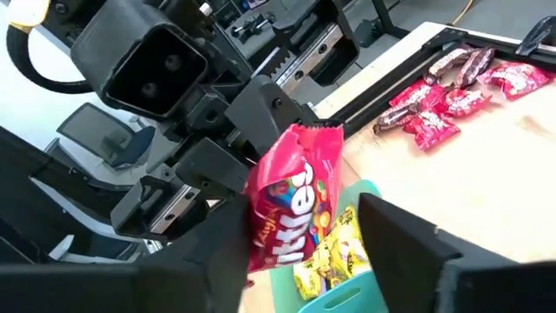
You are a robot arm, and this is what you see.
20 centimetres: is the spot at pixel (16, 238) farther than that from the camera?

Yes.

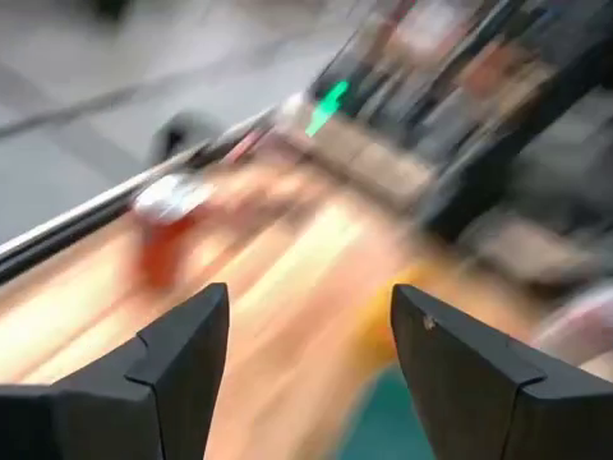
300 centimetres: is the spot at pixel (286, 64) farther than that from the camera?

Yes.

